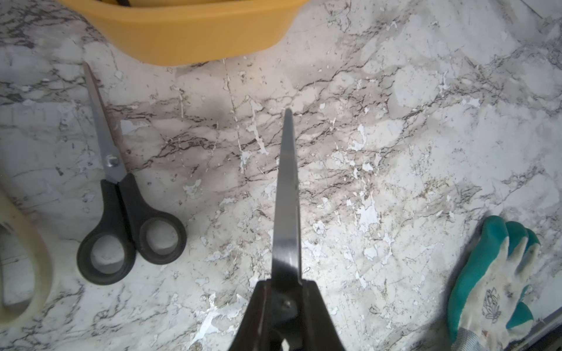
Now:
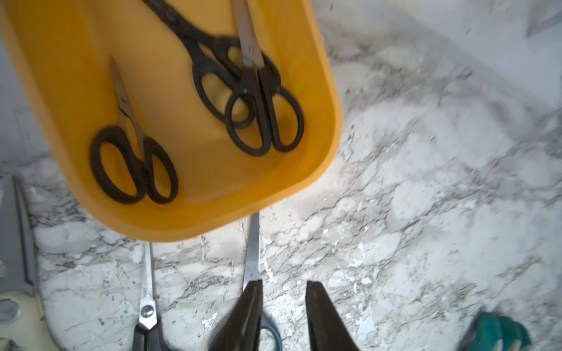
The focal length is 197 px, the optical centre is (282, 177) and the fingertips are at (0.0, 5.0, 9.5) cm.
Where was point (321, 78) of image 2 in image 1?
out of view
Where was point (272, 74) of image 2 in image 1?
out of view
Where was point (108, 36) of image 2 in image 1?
out of view
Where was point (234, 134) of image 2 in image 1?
out of view
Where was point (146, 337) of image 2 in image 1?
[119, 192]
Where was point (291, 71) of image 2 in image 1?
out of view
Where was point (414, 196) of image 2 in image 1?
[417, 84]
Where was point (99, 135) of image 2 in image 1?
out of view
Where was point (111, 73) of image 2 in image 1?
out of view
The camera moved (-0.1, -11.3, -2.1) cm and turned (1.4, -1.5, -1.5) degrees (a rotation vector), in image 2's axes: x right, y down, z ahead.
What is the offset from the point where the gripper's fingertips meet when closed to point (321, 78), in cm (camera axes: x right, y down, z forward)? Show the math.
Same point in image 1: out of view, so can't triangulate
Estimated depth ≈ 14.5 cm
Right of the camera ≈ 2.9 cm
Down from the camera ≈ -6.8 cm
From the fingertips = (right, down, depth) - fingertips = (2.9, -6.8, 14.5) - (0.0, 5.0, 9.5) = (2.9, -11.8, 5.0) cm
Between the fingers? no
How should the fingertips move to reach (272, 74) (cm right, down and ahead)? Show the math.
Same point in image 1: out of view, so can't triangulate
Estimated depth ≈ 17.4 cm
Right of the camera ≈ -0.9 cm
Down from the camera ≈ -8.5 cm
From the fingertips = (right, down, depth) - fingertips = (-0.9, -8.5, 17.4) - (0.0, 5.0, 9.5) = (-0.9, -13.5, 7.9) cm
Between the fingers? no
